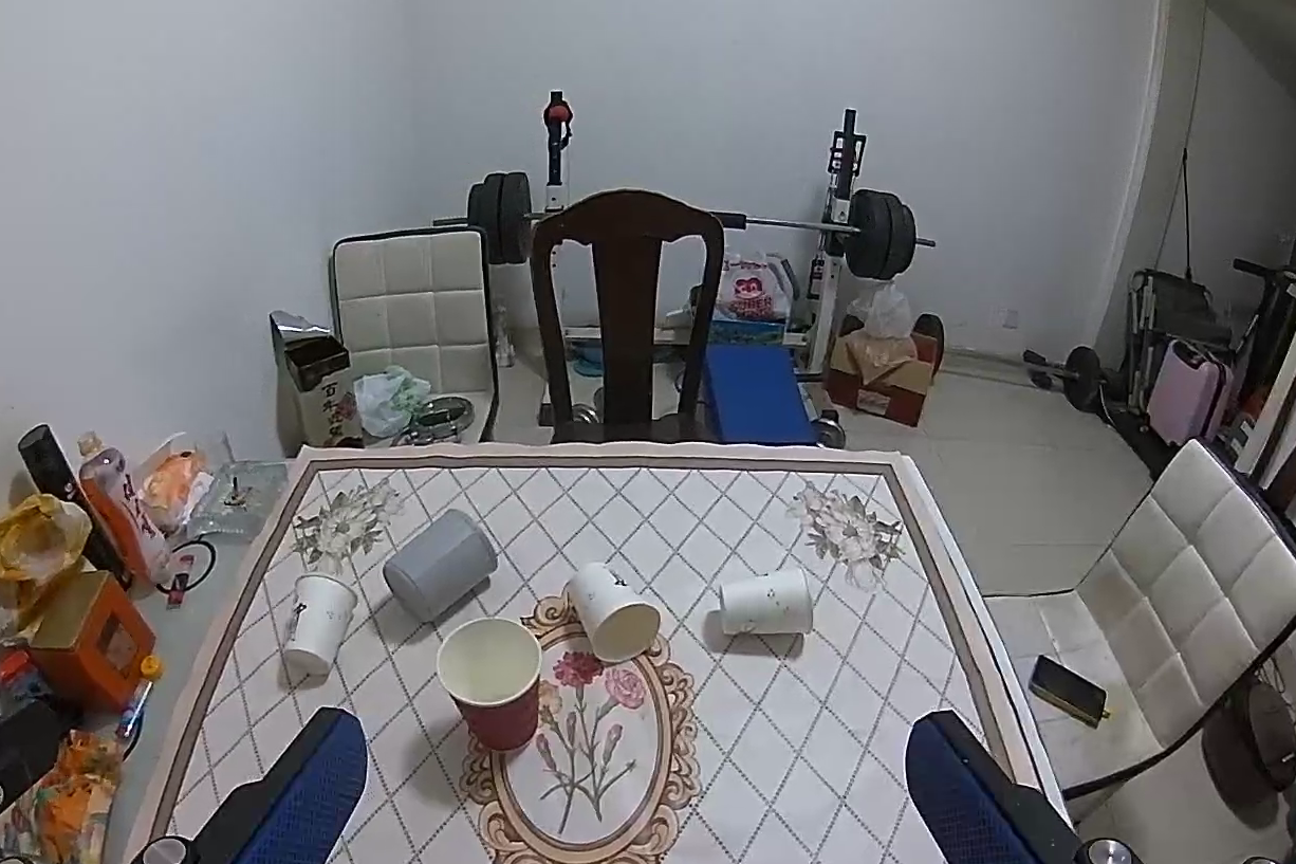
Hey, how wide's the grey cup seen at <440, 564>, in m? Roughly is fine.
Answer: Roughly 0.08 m
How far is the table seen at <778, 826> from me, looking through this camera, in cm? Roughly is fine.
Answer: Roughly 52 cm
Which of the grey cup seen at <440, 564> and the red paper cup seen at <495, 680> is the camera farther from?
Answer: The grey cup
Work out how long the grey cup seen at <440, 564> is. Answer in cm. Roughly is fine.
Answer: Roughly 12 cm
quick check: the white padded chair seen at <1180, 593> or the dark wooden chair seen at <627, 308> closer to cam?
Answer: The white padded chair
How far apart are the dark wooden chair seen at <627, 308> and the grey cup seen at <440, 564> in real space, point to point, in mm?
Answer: Roughly 920 mm
